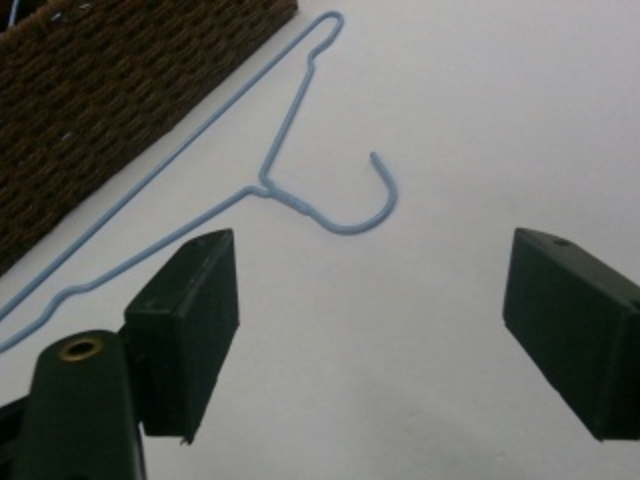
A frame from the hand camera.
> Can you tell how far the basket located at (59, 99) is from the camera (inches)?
I'd say 12.5 in.
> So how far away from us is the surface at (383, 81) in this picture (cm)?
Maybe 32.1 cm.
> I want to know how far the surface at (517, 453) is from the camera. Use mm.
I'd say 159 mm.
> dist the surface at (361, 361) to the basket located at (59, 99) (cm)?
I get 28.7 cm.
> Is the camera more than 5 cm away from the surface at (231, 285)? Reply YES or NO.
YES.
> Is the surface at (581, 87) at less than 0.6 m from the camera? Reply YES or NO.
YES.
